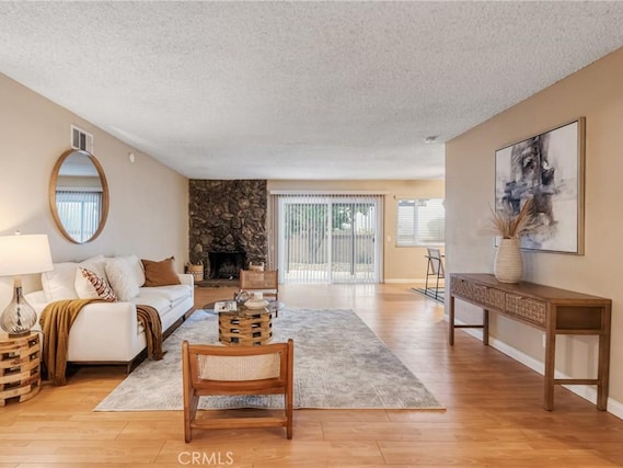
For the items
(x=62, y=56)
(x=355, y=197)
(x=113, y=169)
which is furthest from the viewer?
(x=355, y=197)

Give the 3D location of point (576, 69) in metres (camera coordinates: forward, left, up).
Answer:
(2.70, -2.03, 1.26)

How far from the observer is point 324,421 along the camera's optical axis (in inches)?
91.8

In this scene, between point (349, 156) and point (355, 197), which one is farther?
point (355, 197)

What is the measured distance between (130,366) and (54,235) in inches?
59.6

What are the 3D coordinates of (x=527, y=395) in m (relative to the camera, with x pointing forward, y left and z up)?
(2.73, -1.66, -1.24)

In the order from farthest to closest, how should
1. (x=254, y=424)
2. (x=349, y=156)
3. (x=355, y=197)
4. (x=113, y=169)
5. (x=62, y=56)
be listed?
(x=355, y=197) → (x=349, y=156) → (x=113, y=169) → (x=62, y=56) → (x=254, y=424)

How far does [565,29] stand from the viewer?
214 cm

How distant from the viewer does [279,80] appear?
287cm

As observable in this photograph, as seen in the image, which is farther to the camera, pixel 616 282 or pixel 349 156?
pixel 349 156

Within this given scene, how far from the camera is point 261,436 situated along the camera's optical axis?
85.3 inches

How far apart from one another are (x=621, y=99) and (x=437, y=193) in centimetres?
633

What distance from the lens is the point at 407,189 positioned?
28.3 ft

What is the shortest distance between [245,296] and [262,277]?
1.78m

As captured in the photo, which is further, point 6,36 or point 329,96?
point 329,96

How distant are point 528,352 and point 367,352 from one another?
58.6 inches

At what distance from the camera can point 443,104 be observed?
343 cm

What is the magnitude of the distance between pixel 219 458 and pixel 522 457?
169 centimetres

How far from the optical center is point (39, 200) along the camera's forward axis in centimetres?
326

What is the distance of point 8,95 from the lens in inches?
113

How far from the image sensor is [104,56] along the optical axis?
8.14 feet

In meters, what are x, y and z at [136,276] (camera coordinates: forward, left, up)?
(4.52, 2.21, -0.54)

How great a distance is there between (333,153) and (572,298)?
12.7 ft
